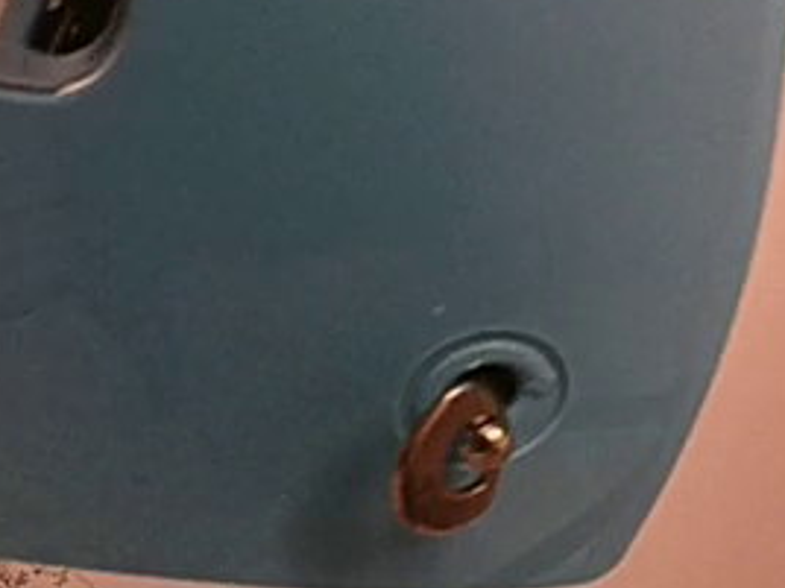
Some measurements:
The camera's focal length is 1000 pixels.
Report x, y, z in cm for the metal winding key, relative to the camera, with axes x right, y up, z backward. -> (0.6, -2.0, -11.1)
